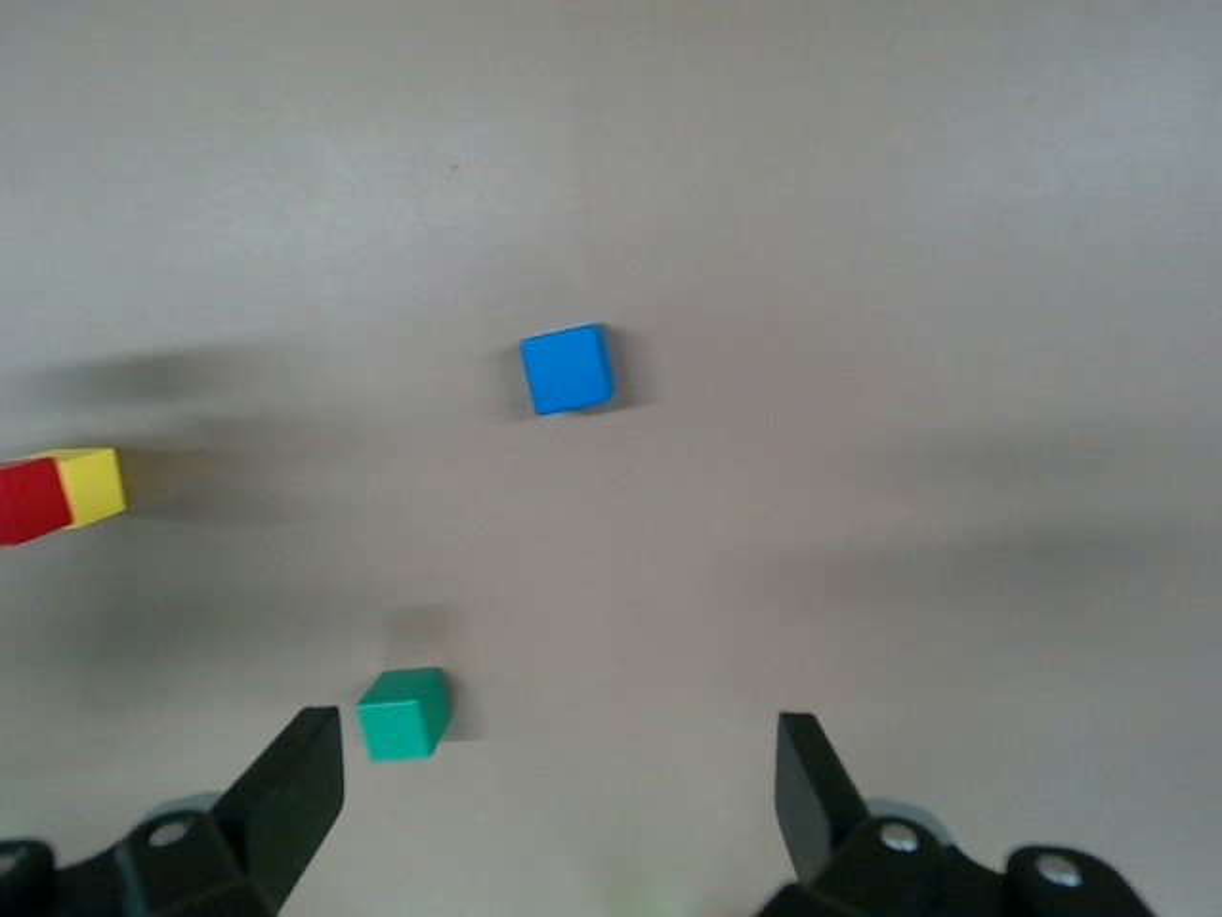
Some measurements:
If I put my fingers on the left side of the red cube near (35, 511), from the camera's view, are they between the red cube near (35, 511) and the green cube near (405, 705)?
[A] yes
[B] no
B
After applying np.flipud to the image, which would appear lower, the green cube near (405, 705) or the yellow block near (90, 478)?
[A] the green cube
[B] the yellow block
B
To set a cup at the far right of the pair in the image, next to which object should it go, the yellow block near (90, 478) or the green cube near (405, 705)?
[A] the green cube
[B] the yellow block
A
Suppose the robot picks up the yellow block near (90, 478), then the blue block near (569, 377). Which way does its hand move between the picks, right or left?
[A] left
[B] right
B
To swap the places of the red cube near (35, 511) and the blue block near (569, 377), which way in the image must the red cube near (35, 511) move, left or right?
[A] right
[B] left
A
